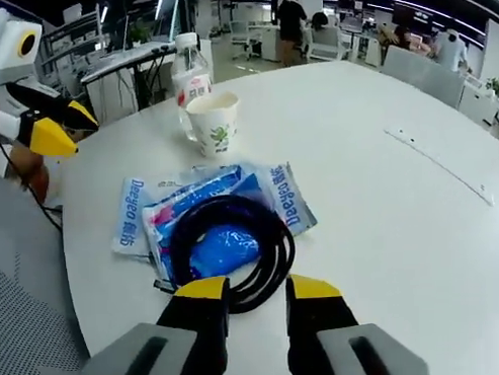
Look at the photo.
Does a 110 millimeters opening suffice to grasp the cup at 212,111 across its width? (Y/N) Y
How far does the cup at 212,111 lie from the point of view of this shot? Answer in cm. It's 24.6 centimeters away.
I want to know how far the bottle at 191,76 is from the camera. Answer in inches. That's 10.6 inches.
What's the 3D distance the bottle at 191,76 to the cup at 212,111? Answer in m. About 0.078 meters, straight-line.
